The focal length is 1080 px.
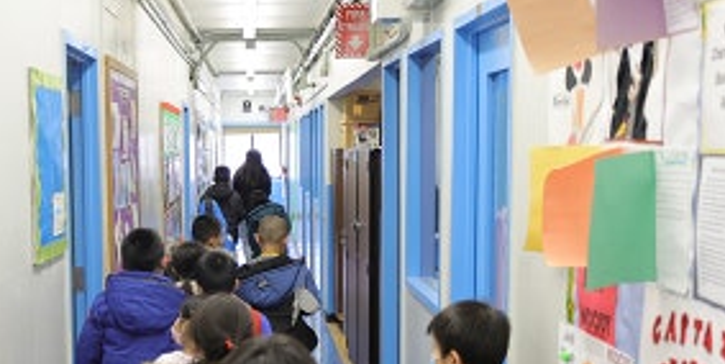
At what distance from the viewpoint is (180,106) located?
1008cm

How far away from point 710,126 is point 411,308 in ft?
12.2

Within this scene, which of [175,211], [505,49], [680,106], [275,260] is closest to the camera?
[680,106]

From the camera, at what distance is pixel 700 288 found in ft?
5.63

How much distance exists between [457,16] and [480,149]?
0.49 meters

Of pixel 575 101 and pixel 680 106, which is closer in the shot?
pixel 680 106

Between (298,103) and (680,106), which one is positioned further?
(298,103)

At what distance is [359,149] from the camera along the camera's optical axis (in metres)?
7.75

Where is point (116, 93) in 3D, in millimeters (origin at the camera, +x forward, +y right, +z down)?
(5310, -1220, -442)

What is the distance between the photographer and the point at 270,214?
200 inches

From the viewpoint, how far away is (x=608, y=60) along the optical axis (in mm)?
2177

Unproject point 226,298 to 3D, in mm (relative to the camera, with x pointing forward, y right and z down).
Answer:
(2870, -364, 312)

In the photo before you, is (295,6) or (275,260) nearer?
(275,260)

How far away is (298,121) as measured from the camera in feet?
51.8

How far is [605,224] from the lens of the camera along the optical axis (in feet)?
6.12

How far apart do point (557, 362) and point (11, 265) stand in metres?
1.60

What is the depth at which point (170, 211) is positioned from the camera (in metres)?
8.41

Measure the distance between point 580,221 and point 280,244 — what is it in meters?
3.12

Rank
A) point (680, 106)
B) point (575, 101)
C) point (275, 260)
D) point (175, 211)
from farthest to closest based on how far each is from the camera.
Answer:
1. point (175, 211)
2. point (275, 260)
3. point (575, 101)
4. point (680, 106)

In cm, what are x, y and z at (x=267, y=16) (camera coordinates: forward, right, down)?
(1169, -103, -176)

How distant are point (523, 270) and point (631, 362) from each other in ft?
3.06

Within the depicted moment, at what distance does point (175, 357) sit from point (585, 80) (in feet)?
4.42

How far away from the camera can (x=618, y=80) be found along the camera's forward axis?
6.95 ft
